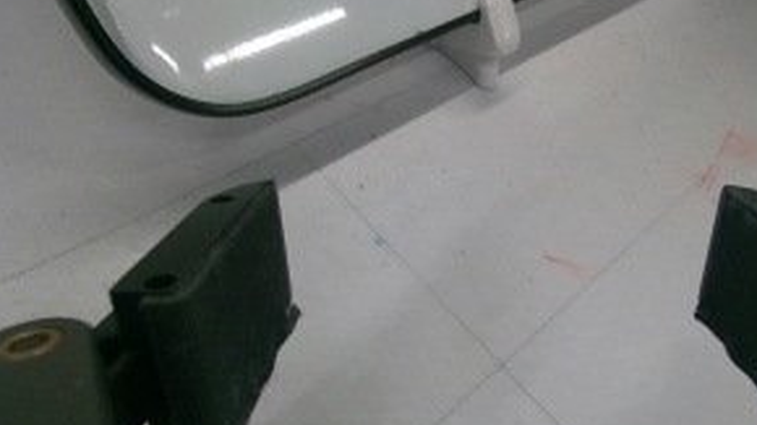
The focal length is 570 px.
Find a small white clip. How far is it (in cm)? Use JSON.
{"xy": [476, 45], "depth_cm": 19.6}
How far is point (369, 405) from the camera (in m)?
0.140
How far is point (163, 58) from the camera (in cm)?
12.7
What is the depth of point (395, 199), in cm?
17.4
